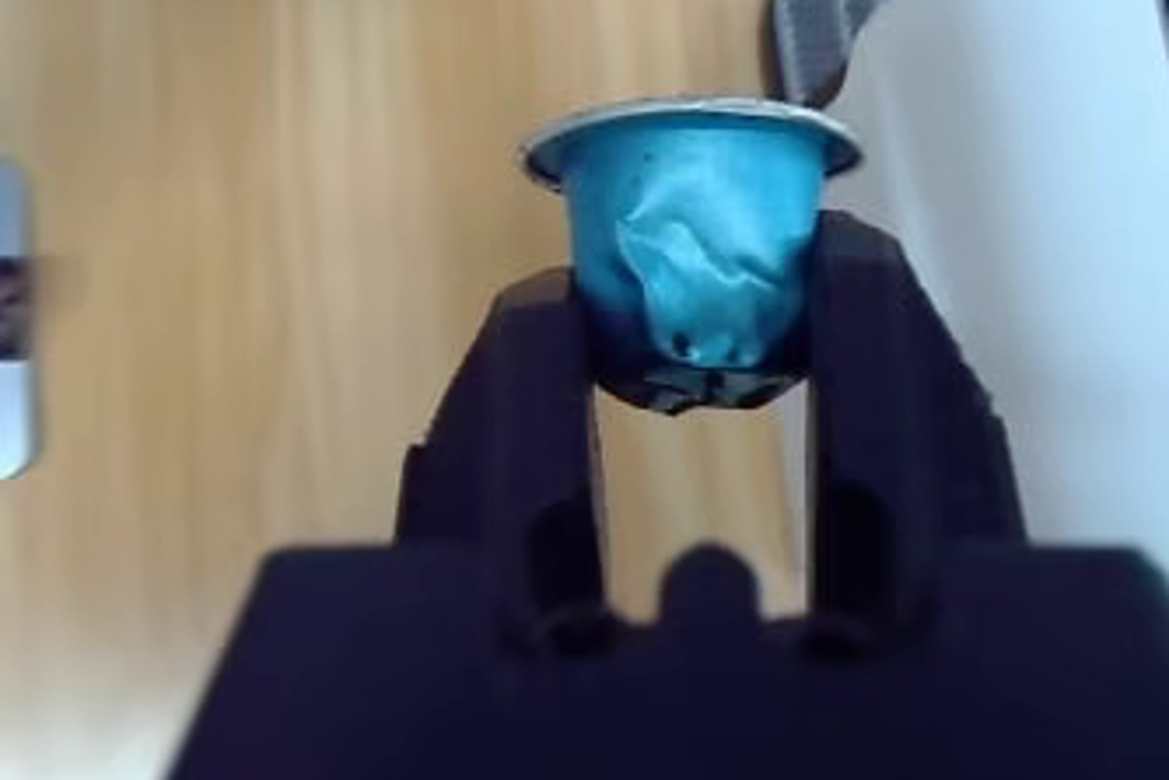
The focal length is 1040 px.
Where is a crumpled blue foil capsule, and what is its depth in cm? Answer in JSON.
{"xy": [691, 246], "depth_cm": 10.5}
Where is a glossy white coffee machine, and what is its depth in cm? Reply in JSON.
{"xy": [1146, 204], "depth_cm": 25.1}
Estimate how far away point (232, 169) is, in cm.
38.8
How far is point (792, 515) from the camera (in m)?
0.427
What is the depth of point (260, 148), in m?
0.392
